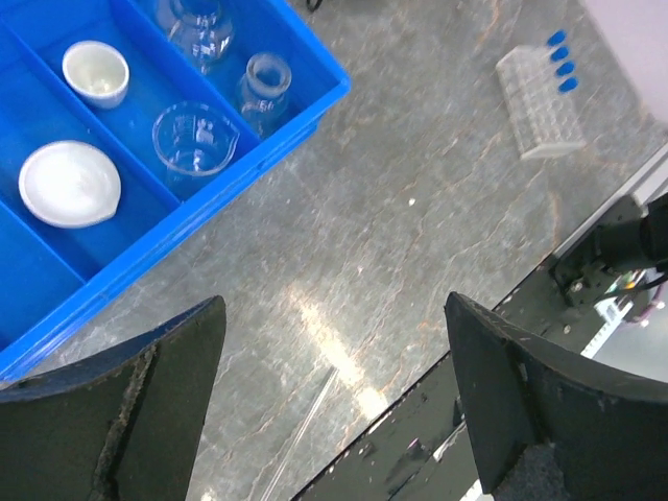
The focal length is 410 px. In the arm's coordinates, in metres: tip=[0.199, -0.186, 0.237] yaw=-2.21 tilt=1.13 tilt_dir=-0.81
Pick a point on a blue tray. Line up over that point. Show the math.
Blue tray: pixel (261, 157)
Going straight down, the gripper lands at: (250, 327)
Error right in the picture: about -0.009 m (as if seen from straight overhead; perspective puts the point's pixel right of the landing spot)
Error up in the picture: about 0.120 m
Picture right, in the arm's axes = (cos(yaw), sin(yaw)) = (cos(-2.21), sin(-2.21)) = (-0.597, -0.803)
Picture up, in the arm's axes = (-sin(yaw), cos(yaw)) = (0.803, -0.597)
Move = error right * picture right + error up * picture up = -0.009 * (-0.597, -0.803) + 0.120 * (0.803, -0.597) = (0.102, -0.064) m
Target = tip + move = (0.199, -0.186) + (0.102, -0.064) = (0.301, -0.250) m
Length of the move = sqrt(0.102^2 + (-0.064)^2) = 0.120 m
Already lined up (within 0.02 m)? 0.120 >= 0.02, so no
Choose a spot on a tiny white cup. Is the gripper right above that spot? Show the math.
Tiny white cup: pixel (96, 71)
Going straight down, the gripper lands at: (250, 327)
Error right in the picture: about -0.136 m
Error up in the picture: about 0.197 m
Picture right, in the arm's axes = (cos(yaw), sin(yaw)) = (cos(-2.21), sin(-2.21)) = (-0.597, -0.803)
Picture up, in the arm's axes = (-sin(yaw), cos(yaw)) = (0.803, -0.597)
Move = error right * picture right + error up * picture up = -0.136 * (-0.597, -0.803) + 0.197 * (0.803, -0.597) = (0.239, -0.008) m
Target = tip + move = (0.199, -0.186) + (0.239, -0.008) = (0.438, -0.194) m
Length of the move = sqrt(0.239^2 + (-0.008)^2) = 0.239 m
Lined up (within 0.02 m)? 0.239 >= 0.02, so no
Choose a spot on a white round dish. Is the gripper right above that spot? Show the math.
White round dish: pixel (68, 183)
Going straight down, the gripper lands at: (250, 327)
Error right in the picture: about -0.146 m
Error up in the picture: about 0.104 m
Picture right, in the arm's axes = (cos(yaw), sin(yaw)) = (cos(-2.21), sin(-2.21)) = (-0.597, -0.803)
Picture up, in the arm's axes = (-sin(yaw), cos(yaw)) = (0.803, -0.597)
Move = error right * picture right + error up * picture up = -0.146 * (-0.597, -0.803) + 0.104 * (0.803, -0.597) = (0.171, 0.055) m
Target = tip + move = (0.199, -0.186) + (0.171, 0.055) = (0.370, -0.131) m
Length of the move = sqrt(0.171^2 + 0.055^2) = 0.180 m
Lined up (within 0.02 m)? 0.180 >= 0.02, so no
